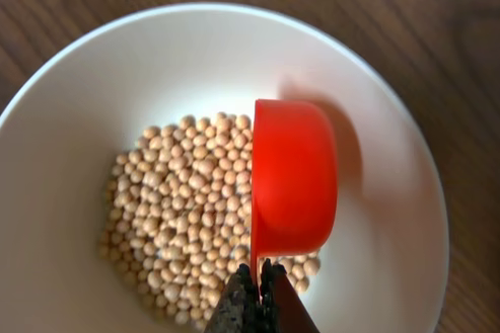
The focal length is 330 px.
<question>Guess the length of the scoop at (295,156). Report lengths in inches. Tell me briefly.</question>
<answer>The length of the scoop at (295,156) is about 2.1 in.</answer>
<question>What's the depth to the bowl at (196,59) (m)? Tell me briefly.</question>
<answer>The bowl at (196,59) appears at a camera distance of 0.139 m.</answer>
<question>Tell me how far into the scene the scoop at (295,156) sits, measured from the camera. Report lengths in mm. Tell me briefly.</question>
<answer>The scoop at (295,156) has a depth from the camera of 101 mm.</answer>
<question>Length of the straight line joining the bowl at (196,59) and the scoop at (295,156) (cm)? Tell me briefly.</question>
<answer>The bowl at (196,59) and the scoop at (295,156) sit about 6.8 cm from each other.</answer>
